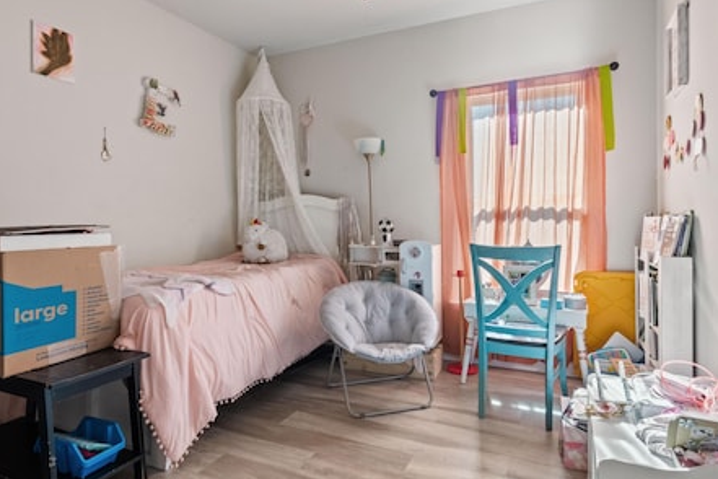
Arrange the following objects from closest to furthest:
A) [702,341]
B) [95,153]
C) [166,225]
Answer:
[702,341], [95,153], [166,225]

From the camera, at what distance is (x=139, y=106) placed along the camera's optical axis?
310cm

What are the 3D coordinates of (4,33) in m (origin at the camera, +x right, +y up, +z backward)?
(-1.90, 1.11, -2.34)

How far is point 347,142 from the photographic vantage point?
3.76 meters

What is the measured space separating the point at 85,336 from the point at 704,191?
108 inches

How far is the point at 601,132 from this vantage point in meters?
2.86

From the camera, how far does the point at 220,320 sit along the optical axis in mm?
2214

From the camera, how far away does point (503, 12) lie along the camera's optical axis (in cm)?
312

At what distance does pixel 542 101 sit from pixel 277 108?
2133 millimetres

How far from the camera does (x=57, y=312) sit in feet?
5.75

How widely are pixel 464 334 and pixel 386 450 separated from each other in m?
1.38

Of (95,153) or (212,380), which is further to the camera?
(95,153)

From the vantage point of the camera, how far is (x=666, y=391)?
162cm

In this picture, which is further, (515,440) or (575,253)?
(575,253)

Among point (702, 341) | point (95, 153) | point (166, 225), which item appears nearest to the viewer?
point (702, 341)

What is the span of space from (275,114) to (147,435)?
2572 mm

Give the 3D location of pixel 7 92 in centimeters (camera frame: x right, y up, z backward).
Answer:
(-190, 80, -236)

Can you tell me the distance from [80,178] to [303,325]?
168 cm

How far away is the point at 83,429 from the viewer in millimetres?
1994

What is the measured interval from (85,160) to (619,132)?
3.53 metres

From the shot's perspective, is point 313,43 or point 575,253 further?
point 313,43

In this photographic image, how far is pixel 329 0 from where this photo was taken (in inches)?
121

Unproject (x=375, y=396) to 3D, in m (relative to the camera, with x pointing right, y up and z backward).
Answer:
(0.11, -0.99, -2.72)
